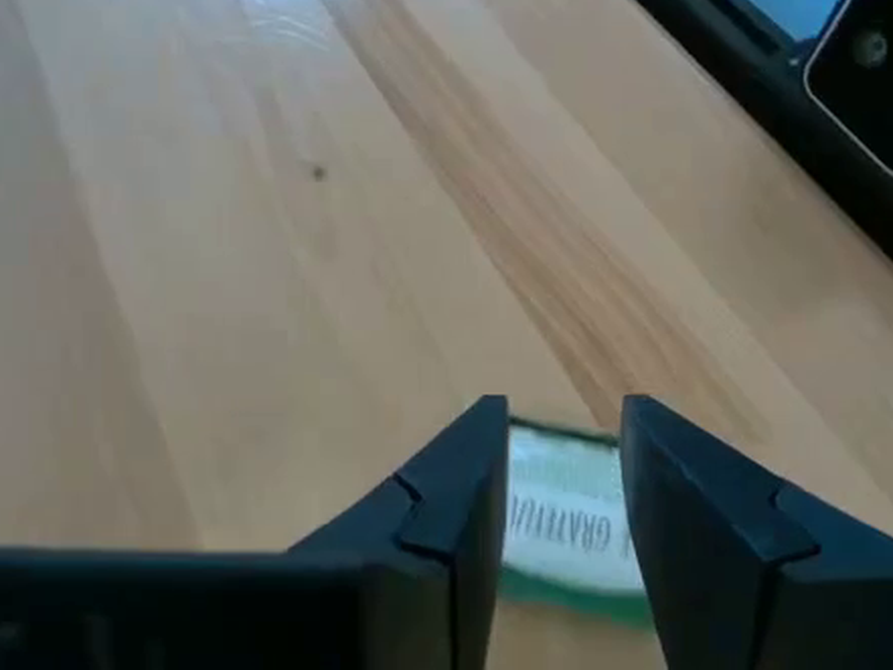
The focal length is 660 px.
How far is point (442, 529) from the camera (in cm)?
6.4
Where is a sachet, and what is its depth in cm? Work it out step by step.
Pixel: (557, 535)
Edges: (575, 609), (586, 434)
Size in the image = sqrt((586 - 575)^2 + (609 - 434)^2) = 175 px
Actual size ≈ 3.7 cm
Distance from the camera = focal length * actual size / size in the image = 660 * 3.7 / 175 = 14.0 cm
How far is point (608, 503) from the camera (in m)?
0.142
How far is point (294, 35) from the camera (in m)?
0.217
